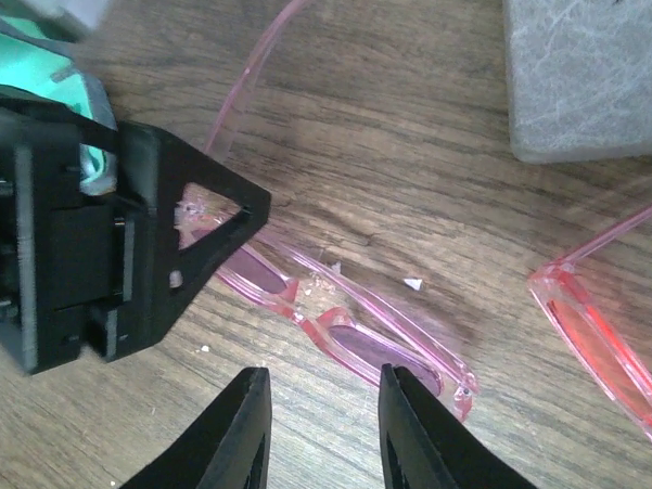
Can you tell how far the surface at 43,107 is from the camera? 113 mm.
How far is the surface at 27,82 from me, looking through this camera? 227 mm.
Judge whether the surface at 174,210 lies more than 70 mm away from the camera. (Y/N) Y.
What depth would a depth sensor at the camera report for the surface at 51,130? 91 mm.
